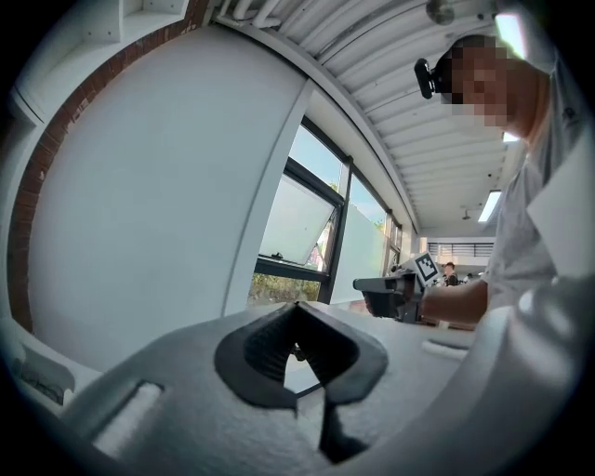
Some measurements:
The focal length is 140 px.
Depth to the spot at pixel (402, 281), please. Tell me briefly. Along the camera's viewing axis, the spot at pixel (402, 281) is 9.7 in out.
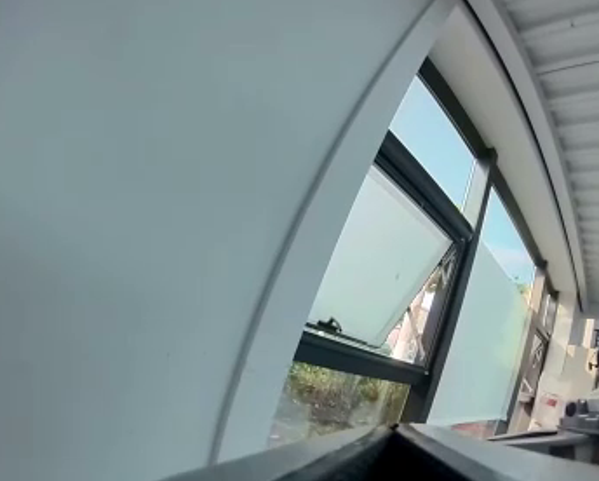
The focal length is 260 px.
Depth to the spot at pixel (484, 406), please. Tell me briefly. Along the camera's viewing axis, the spot at pixel (484, 406) is 55.4 in out.
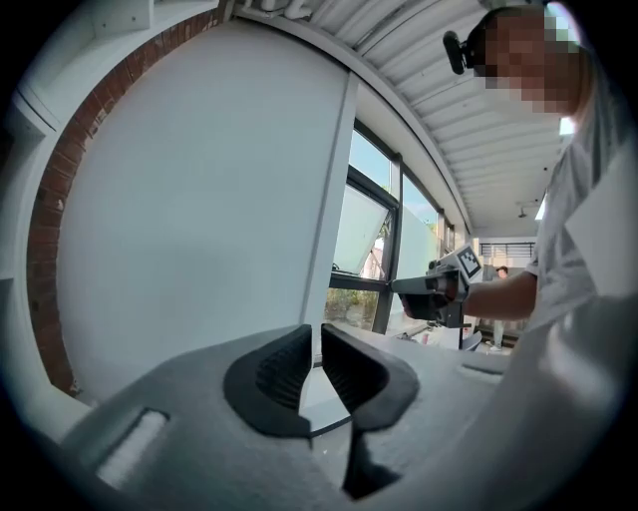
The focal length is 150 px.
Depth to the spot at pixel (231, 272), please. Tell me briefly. Along the camera's viewing axis, the spot at pixel (231, 272) is 18.0 in out.
